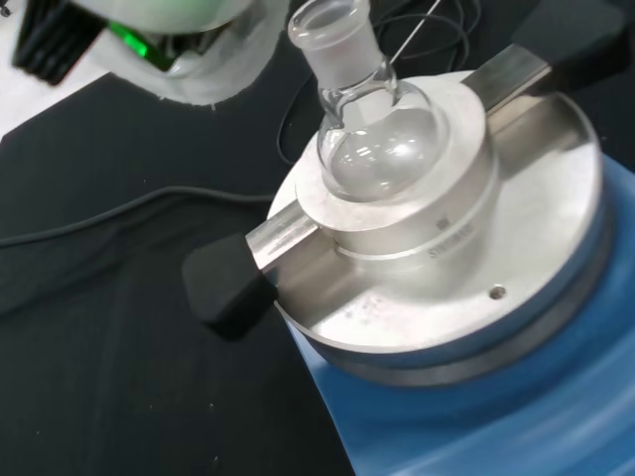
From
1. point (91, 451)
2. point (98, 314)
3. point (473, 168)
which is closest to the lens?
point (473, 168)

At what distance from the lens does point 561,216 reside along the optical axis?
0.702 ft

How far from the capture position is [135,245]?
48.0 centimetres

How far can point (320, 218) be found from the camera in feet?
0.737

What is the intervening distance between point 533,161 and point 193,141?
1.192 feet

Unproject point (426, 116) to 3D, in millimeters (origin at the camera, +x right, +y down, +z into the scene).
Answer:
(36, -41, 204)

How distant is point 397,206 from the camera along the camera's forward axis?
20.8cm

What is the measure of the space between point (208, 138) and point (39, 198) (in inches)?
7.85

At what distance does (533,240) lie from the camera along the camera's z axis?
21.5cm

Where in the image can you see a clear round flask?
(377, 140)

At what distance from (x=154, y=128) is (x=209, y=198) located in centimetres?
15.1

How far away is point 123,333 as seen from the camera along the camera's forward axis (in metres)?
0.423

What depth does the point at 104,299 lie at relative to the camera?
45.6cm

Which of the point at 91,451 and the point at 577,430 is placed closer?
the point at 577,430

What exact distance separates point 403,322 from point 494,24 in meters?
0.300

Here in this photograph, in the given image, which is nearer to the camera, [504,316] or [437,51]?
[504,316]

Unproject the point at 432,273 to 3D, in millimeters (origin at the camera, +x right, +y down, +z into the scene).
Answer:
(41, 13, 225)

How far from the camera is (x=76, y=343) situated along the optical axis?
439 millimetres
